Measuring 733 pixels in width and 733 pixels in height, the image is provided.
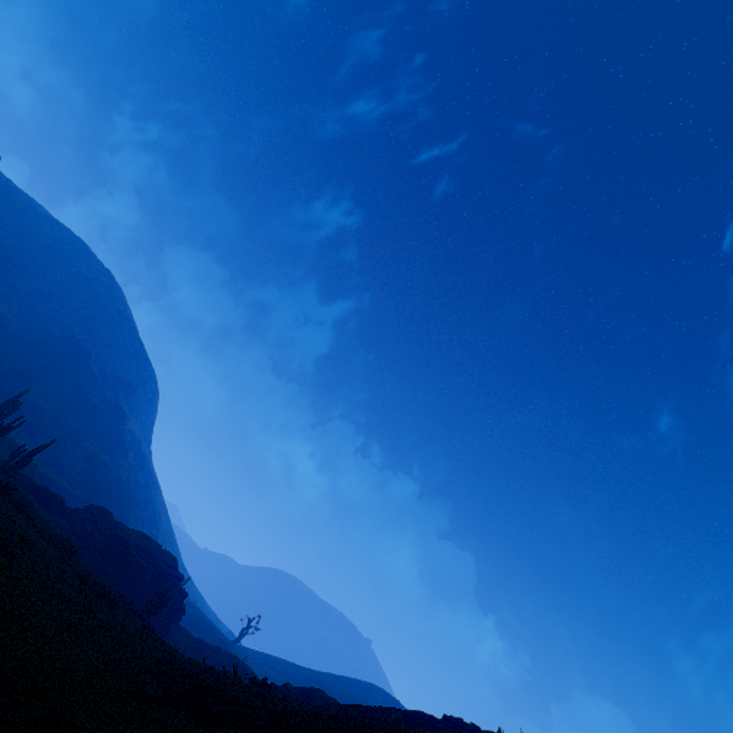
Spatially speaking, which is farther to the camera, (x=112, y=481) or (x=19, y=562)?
(x=112, y=481)

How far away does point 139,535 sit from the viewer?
1852 inches

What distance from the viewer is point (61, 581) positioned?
554 inches

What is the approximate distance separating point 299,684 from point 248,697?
278ft

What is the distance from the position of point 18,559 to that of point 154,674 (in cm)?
484

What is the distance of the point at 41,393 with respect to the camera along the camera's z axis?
247 feet

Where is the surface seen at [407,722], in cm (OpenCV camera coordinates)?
(119, 1035, 1413)

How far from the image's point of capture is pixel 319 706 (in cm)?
1564

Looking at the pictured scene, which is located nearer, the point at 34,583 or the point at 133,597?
the point at 34,583

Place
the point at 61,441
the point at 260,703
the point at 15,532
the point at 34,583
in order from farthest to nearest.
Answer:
the point at 61,441, the point at 15,532, the point at 260,703, the point at 34,583

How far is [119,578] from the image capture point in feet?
133

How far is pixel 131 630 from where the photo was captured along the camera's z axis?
52.9 feet

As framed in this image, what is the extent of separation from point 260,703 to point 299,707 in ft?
4.09

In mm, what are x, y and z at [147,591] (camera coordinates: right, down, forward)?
(-19946, 20239, 42803)

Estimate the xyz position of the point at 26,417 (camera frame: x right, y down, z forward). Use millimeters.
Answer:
(-51801, 7582, 70325)

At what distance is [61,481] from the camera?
6800 cm

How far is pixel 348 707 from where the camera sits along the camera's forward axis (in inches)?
617

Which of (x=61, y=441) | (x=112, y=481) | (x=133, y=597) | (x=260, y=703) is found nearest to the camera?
(x=260, y=703)

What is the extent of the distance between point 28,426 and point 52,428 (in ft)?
13.6

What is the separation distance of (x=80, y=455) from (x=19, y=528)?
6763 centimetres

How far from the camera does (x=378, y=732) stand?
864 centimetres

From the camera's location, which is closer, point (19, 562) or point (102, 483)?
point (19, 562)

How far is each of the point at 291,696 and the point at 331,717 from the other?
20248 mm
